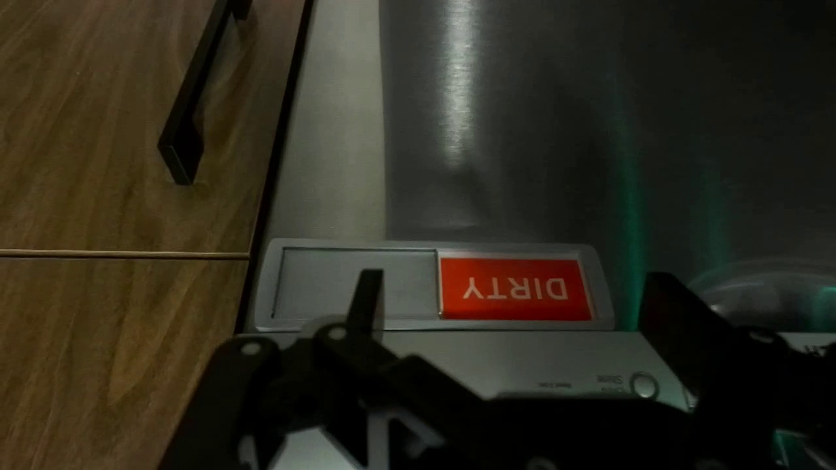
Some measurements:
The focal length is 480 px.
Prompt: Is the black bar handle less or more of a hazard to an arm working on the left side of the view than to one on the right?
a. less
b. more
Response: b. more

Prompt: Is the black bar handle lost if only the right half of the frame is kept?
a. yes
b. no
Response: a. yes

